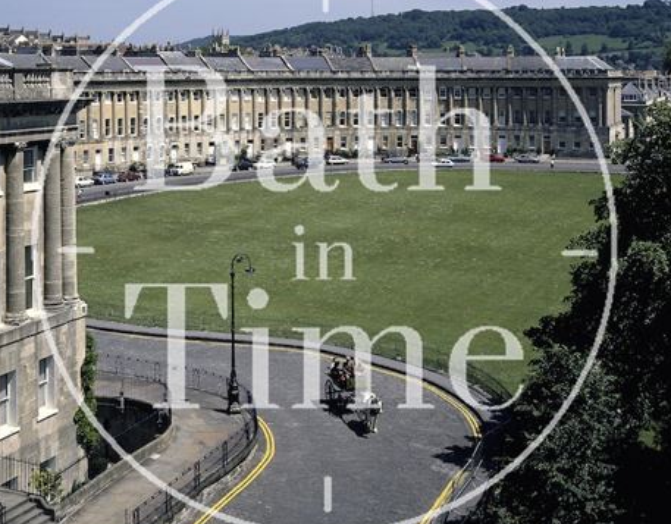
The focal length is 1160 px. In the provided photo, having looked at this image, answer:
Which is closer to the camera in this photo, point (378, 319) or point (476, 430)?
point (476, 430)

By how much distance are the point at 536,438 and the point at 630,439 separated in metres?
2.82

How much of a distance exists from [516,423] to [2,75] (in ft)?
65.5

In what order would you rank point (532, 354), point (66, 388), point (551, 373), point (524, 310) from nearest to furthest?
point (551, 373) → point (66, 388) → point (532, 354) → point (524, 310)

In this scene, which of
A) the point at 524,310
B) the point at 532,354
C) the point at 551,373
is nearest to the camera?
the point at 551,373

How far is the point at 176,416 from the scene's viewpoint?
145ft

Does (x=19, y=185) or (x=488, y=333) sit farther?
(x=488, y=333)

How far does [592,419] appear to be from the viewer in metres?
32.1

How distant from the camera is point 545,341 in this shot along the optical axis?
3987 centimetres

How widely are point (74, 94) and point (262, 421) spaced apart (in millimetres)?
14336

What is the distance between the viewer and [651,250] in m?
32.2

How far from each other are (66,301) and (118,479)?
691cm

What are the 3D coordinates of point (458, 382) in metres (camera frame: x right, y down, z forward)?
(5.37, 5.24, 50.33)

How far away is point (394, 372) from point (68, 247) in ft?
58.6

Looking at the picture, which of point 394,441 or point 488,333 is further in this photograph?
point 488,333

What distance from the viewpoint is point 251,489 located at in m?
37.3

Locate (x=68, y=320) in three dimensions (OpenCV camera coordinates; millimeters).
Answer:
(-9249, 2033, 39886)

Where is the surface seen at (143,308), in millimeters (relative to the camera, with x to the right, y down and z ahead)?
(-10797, 2639, 64741)

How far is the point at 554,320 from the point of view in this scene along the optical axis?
40944 mm

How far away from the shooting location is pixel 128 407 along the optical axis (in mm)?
45521

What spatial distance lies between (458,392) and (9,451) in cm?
1975

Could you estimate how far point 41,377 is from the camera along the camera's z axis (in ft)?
128

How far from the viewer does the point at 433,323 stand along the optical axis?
207 ft
